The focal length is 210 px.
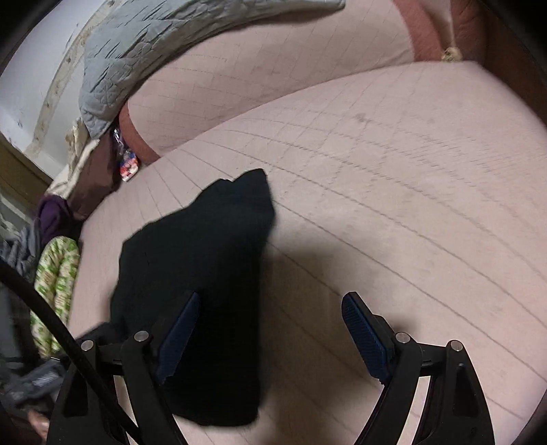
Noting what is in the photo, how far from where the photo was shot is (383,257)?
0.131 m

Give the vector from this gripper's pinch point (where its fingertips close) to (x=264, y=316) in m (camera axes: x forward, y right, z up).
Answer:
(0.023, -0.006, -0.025)

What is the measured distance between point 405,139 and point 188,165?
12.39 inches

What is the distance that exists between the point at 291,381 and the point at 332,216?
12.9 centimetres

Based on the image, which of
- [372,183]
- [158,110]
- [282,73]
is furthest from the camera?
[158,110]

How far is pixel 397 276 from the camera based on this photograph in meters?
0.121

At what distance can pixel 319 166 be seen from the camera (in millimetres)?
191

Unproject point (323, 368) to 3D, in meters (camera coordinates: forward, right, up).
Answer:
(0.116, 0.035, -0.088)

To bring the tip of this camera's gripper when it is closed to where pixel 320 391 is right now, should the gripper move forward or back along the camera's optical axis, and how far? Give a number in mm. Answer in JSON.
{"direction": "back", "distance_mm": 21}

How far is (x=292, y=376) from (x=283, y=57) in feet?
1.433

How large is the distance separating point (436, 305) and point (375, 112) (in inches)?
8.39

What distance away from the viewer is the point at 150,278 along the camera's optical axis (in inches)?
5.71

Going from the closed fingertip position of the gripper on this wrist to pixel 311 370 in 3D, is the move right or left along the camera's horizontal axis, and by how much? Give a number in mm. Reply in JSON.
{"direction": "right", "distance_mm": 26}

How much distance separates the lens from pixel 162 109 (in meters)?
0.353

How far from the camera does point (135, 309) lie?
5.56 inches

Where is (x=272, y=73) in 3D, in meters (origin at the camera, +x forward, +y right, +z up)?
(0.298, 0.004, 0.294)

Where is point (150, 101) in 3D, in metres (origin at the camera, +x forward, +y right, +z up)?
(0.341, -0.266, 0.298)

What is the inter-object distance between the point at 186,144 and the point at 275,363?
1.378 ft

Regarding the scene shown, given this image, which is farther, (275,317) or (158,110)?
(158,110)

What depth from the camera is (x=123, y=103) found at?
357mm

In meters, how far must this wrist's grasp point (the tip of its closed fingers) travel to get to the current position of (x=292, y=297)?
0.027

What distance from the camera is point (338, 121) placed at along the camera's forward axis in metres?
0.211

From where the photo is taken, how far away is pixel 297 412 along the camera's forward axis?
0.345 ft

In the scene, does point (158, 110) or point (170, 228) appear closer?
point (170, 228)

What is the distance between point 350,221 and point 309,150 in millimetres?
98

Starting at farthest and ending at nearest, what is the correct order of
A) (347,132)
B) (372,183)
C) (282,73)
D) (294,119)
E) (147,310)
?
1. (282,73)
2. (294,119)
3. (347,132)
4. (372,183)
5. (147,310)
